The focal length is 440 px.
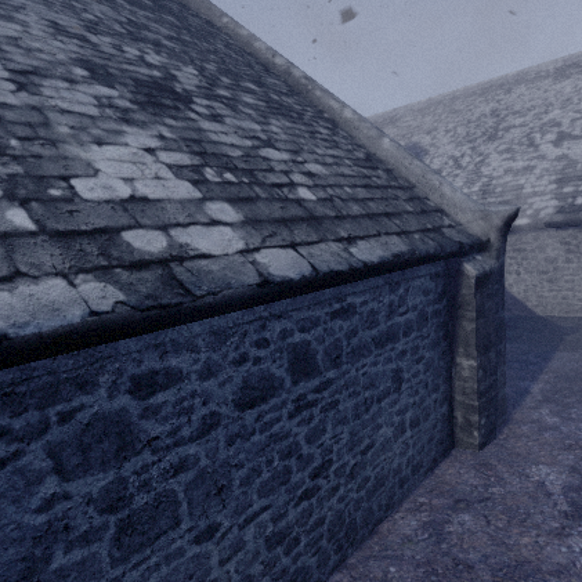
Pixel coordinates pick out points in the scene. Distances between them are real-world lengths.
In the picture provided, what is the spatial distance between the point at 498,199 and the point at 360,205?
39.2ft

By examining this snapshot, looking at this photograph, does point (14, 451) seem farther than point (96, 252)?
No

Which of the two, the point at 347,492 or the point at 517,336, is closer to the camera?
the point at 347,492

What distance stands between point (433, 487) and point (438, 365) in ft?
5.01

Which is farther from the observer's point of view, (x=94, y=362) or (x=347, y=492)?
(x=347, y=492)

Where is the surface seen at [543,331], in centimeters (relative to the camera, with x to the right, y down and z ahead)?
(697, 115, 1211)

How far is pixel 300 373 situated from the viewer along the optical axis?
368 centimetres

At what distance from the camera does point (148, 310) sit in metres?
2.44

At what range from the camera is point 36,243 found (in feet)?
8.07

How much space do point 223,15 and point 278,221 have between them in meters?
6.70

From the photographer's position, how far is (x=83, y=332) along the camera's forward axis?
219cm

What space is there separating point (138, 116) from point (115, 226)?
71.4 inches

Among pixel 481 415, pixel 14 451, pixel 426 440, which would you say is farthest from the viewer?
pixel 481 415

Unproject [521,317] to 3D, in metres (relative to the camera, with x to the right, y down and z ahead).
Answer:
(7.39, 0.89, 14.10)

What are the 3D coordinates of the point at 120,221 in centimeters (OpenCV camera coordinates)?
(-111, -44, 295)

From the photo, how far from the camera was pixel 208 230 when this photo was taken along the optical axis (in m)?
3.35

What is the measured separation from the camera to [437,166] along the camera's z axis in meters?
18.2

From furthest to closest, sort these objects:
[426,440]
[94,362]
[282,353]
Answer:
[426,440] → [282,353] → [94,362]

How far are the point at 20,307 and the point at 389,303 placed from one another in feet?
11.7

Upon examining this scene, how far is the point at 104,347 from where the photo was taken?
249 centimetres

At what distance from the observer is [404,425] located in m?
5.05

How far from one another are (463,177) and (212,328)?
16138 millimetres

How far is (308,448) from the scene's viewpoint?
3.76 metres
